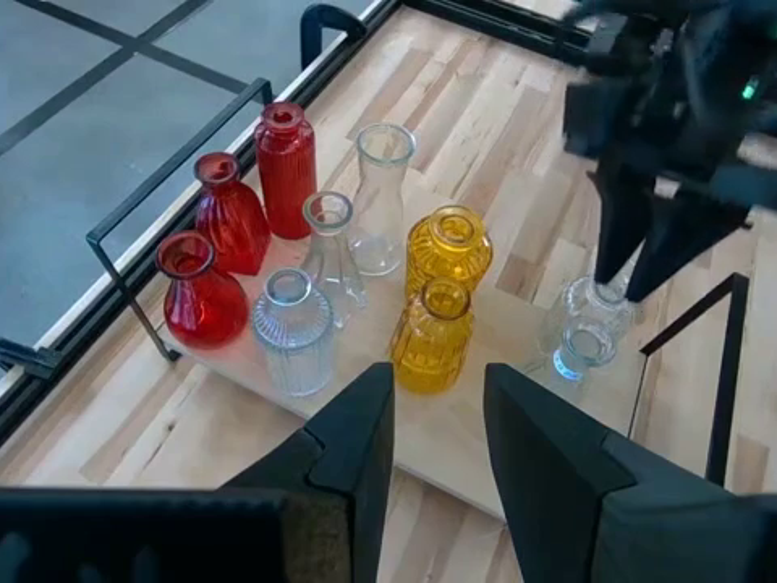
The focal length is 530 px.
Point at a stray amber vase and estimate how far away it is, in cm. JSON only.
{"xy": [436, 323], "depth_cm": 37.4}
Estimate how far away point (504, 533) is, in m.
0.438
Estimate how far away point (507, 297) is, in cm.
51.2
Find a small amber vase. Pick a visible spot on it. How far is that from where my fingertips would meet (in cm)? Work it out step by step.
Where the fingertips would meet: at (446, 387), depth: about 11.0 cm
Small amber vase: at (450, 245), depth: about 41.3 cm
Forward = object depth - fingertip depth = 41.3 - 11.0 = 30.3 cm
Right of the fingertips: about 3.1 cm
Down from the fingertips: about -5.9 cm
Total distance = sqrt(forward^2 + right^2 + down^2) = sqrt(30.3^2 + 3.1^2 + (-5.9)^2) = 31.0 cm
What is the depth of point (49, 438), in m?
0.443
